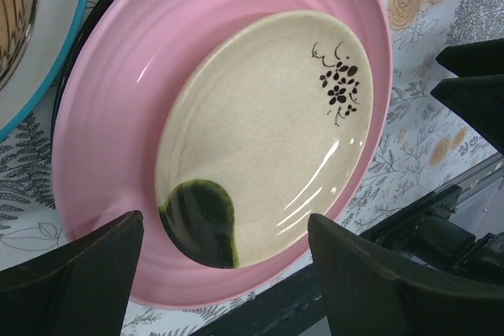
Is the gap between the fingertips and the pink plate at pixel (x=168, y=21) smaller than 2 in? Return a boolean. False
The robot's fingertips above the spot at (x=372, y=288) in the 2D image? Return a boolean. True
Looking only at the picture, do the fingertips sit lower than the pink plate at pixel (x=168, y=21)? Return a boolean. True
